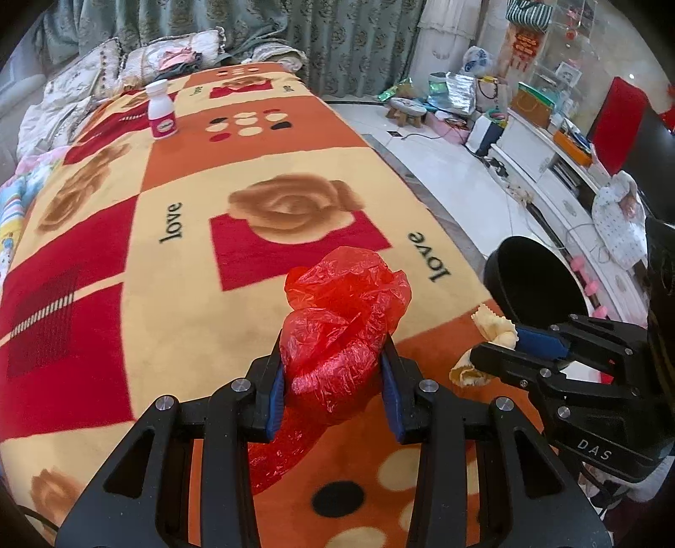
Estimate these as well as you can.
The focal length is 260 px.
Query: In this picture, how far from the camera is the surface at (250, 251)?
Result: The estimated depth of the surface at (250, 251) from the camera is 0.222 m.
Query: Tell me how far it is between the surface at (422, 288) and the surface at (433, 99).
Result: Measured point to point, the surface at (422, 288) and the surface at (433, 99) are 2.112 m apart.
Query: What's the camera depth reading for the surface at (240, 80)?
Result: From the lens, the surface at (240, 80) is about 0.519 m away.
